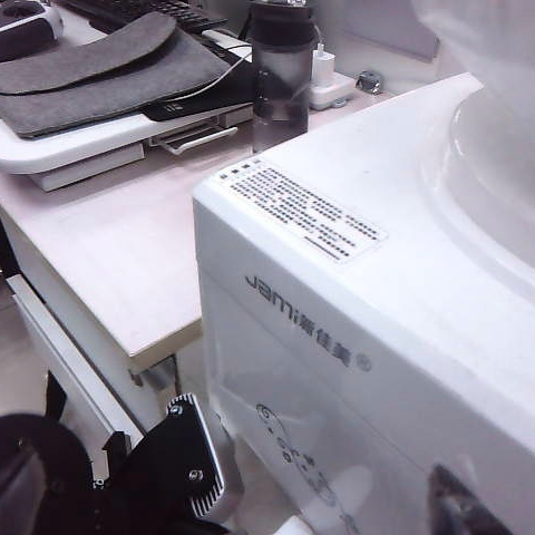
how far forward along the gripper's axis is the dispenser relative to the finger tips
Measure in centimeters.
8.1 cm forward.
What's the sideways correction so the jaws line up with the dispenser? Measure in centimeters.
That's 4.3 cm to the right.
